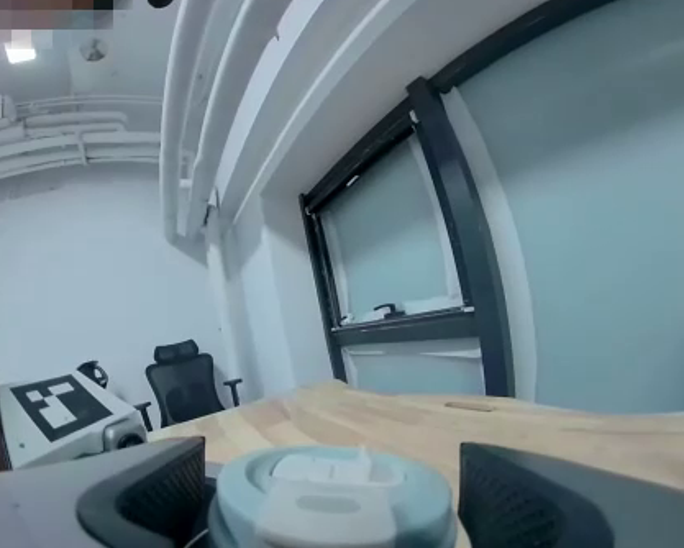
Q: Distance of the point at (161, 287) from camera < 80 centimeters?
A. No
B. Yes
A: A.
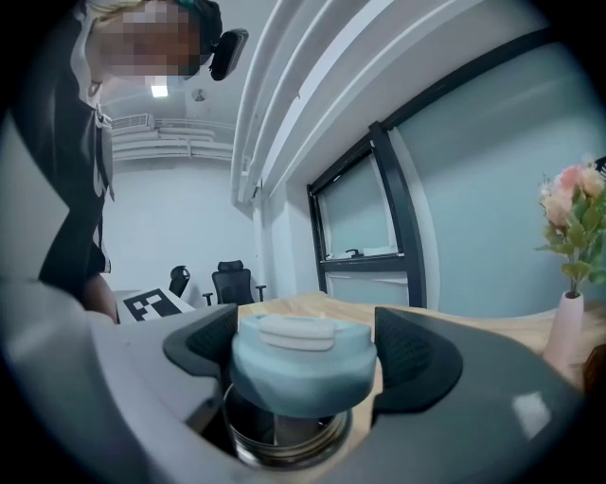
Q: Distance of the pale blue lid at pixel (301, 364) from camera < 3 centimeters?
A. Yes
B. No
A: B.
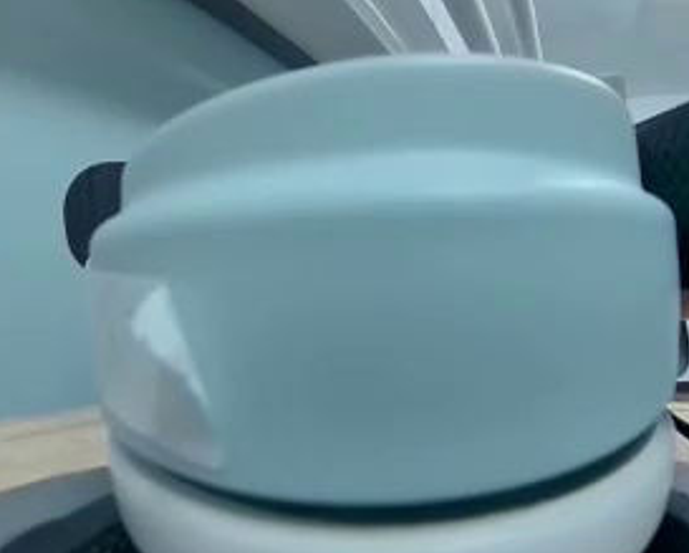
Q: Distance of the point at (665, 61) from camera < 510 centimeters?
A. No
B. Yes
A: B.
